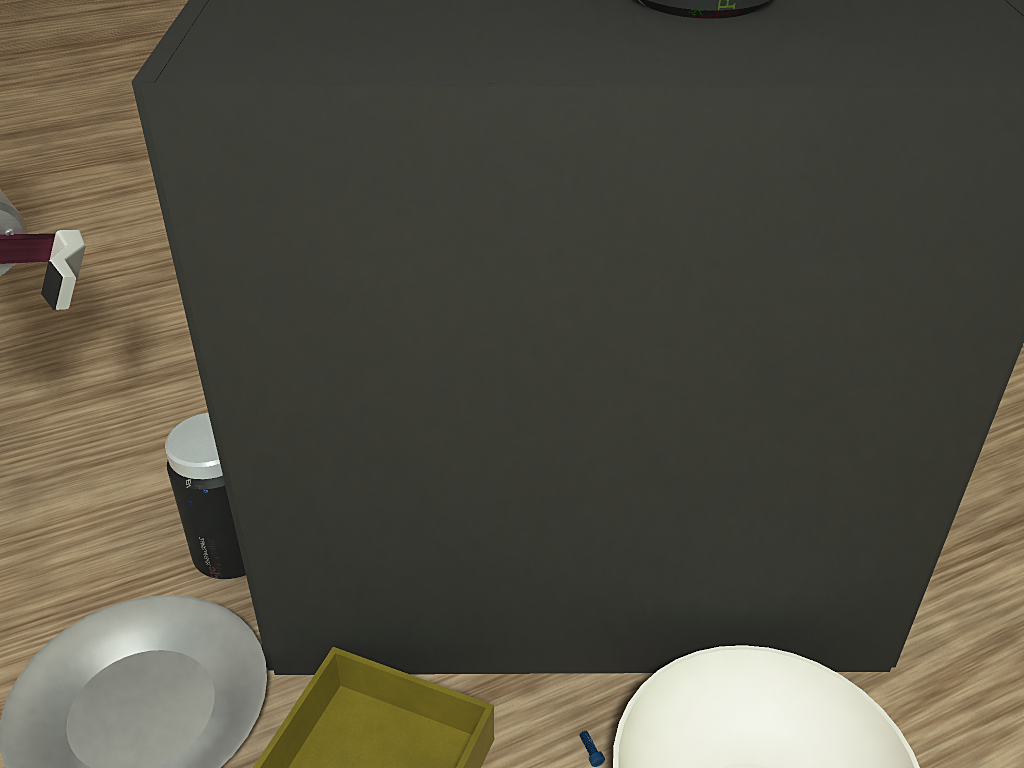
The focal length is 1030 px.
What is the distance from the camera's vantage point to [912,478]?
1.900 feet

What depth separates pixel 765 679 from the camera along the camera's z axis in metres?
0.649

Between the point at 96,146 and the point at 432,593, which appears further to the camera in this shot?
the point at 96,146

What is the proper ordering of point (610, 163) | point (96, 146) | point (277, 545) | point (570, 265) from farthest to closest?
point (96, 146) > point (277, 545) > point (570, 265) > point (610, 163)

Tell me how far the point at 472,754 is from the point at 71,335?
2.000ft

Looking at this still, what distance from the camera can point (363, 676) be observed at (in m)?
0.659

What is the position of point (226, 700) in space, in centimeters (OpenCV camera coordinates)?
(-18.4, 20.4, 66.1)

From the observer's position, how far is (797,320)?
51.0 centimetres

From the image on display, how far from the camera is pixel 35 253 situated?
63.2 centimetres

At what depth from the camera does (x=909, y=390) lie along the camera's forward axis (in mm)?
539

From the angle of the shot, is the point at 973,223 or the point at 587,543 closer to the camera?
the point at 973,223

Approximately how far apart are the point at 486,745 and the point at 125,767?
221mm

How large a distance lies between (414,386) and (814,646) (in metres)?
0.333

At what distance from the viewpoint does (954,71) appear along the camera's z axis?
1.476 feet

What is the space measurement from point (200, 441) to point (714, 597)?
1.159 ft

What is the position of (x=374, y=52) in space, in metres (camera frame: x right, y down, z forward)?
(-0.062, -0.149, 0.462)

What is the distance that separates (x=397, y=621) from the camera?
0.653 meters
